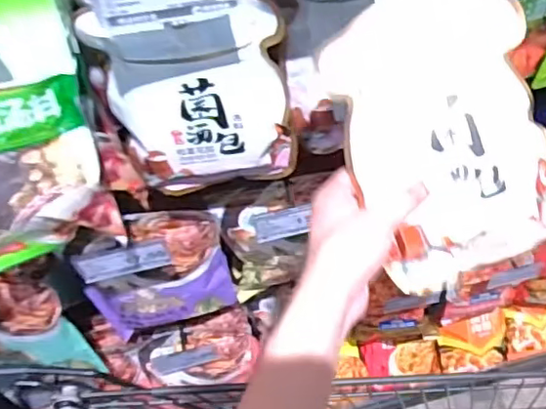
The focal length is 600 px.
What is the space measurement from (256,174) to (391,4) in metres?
0.256

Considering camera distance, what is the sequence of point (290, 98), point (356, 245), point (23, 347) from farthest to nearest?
1. point (23, 347)
2. point (290, 98)
3. point (356, 245)

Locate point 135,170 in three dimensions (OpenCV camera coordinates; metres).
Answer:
(-0.132, -0.031, 0.648)

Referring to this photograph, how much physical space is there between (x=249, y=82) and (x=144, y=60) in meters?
0.088

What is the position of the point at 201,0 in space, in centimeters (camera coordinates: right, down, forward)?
(-4.4, -14.0, 45.1)

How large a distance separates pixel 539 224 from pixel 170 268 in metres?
0.504

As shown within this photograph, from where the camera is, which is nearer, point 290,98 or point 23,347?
point 290,98

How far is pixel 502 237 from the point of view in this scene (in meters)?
0.476

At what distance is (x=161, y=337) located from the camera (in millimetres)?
1100

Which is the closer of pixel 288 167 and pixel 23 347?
pixel 288 167

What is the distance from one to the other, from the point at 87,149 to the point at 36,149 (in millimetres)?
39

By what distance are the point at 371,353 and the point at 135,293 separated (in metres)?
0.663

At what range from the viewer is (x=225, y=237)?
0.829m

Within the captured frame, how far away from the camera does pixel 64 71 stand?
0.543 m

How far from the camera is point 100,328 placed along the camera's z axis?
109.9 cm

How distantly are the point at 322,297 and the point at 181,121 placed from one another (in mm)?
238

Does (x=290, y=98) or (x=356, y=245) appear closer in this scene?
(x=356, y=245)

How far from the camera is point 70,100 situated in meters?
0.541

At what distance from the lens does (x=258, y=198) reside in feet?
2.604

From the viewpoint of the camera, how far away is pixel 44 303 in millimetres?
779

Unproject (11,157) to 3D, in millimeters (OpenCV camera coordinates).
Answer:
(-201, -34, 528)

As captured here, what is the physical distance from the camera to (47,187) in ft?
1.804

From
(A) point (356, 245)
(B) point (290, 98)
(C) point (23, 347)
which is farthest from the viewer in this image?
(C) point (23, 347)
